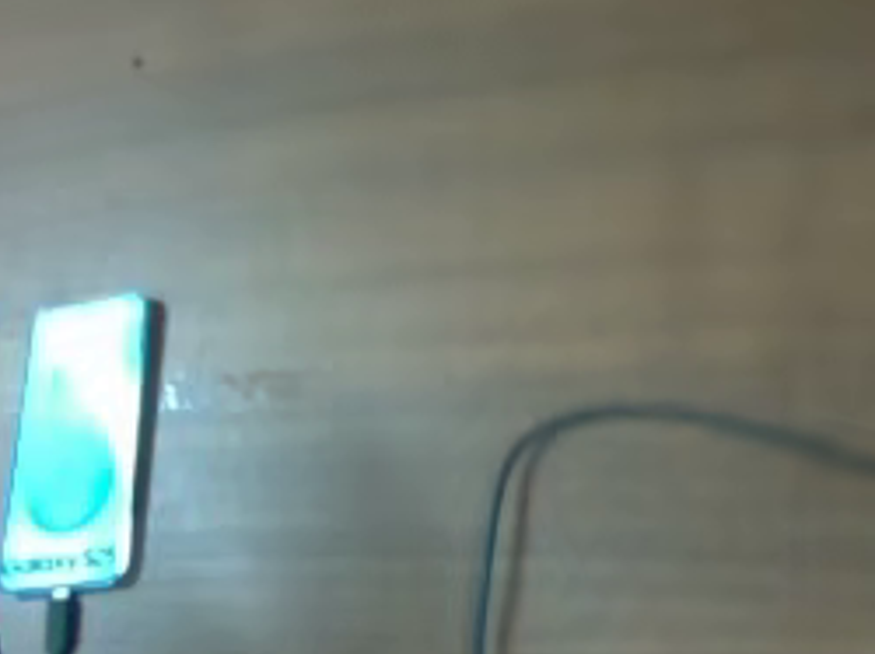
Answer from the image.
The phone, length end to end? Answer in inches. Digits only.
Answer: 5.7
